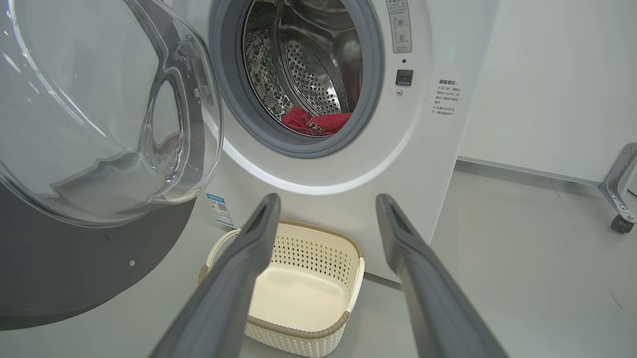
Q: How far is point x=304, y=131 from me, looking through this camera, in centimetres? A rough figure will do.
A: 55 cm
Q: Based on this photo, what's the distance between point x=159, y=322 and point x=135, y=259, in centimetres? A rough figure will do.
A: 30 cm
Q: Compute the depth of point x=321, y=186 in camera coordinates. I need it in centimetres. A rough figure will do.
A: 49 cm
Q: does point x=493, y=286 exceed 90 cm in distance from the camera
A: no
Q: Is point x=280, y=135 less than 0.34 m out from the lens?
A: no
